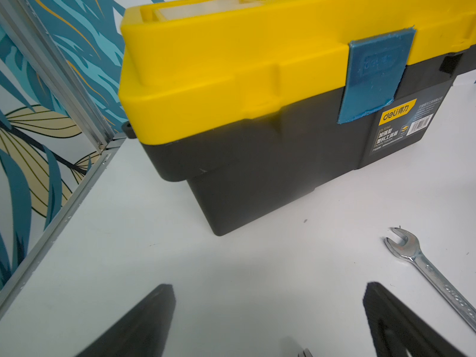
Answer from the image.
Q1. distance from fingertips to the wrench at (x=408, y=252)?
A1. 16.5 centimetres away.

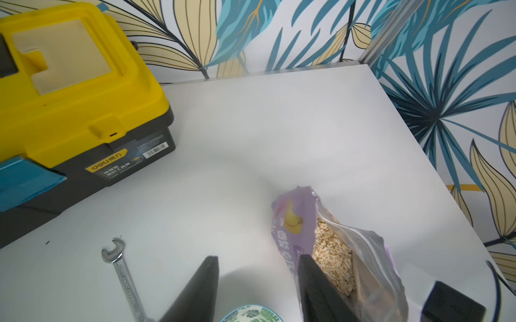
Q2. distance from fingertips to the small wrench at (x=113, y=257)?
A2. 30.6 centimetres away.

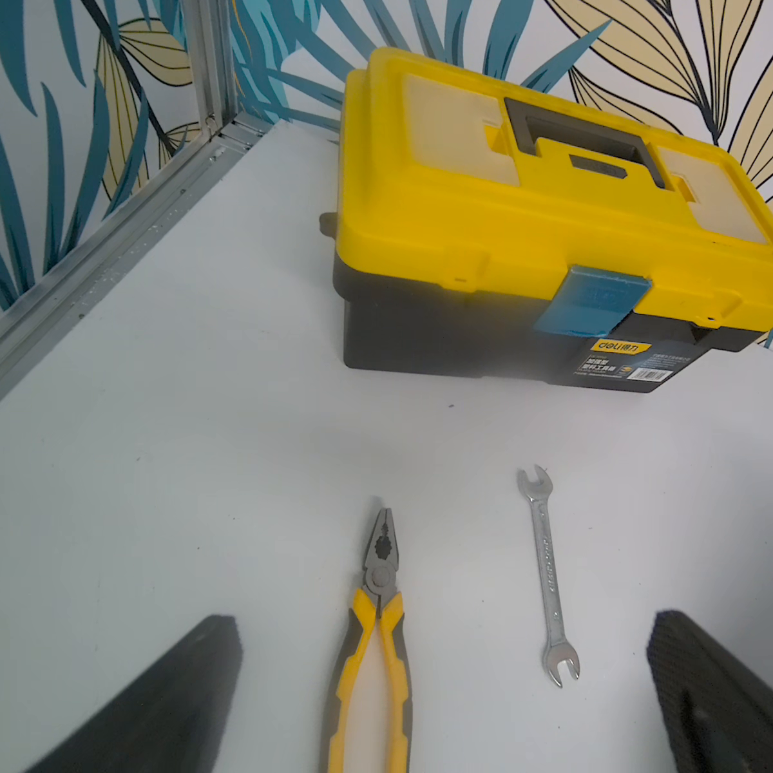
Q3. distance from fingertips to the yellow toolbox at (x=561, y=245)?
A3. 23.5 centimetres away.

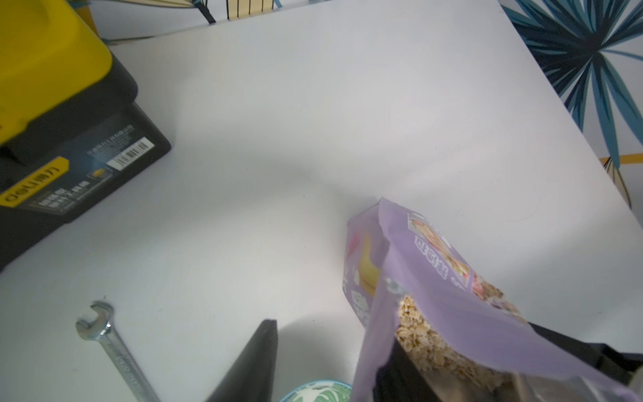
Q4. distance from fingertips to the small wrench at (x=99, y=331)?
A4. 26.8 centimetres away.

